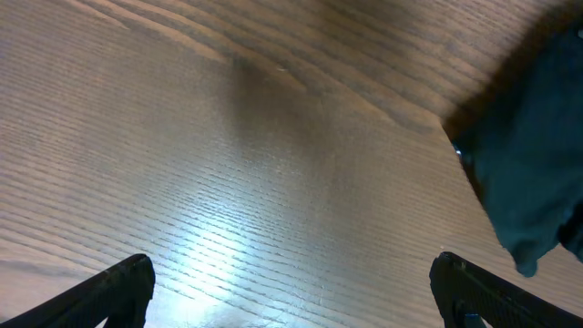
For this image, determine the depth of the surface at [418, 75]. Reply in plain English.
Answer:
Estimated at 0.232 m.
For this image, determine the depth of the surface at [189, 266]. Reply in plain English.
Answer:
Estimated at 0.229 m.
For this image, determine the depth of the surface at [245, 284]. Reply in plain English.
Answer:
Estimated at 0.234 m.
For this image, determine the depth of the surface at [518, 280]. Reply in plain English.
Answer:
Estimated at 0.255 m.
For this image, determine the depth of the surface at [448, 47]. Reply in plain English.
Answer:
Estimated at 0.232 m.
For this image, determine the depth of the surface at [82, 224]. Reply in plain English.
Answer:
Estimated at 0.219 m.
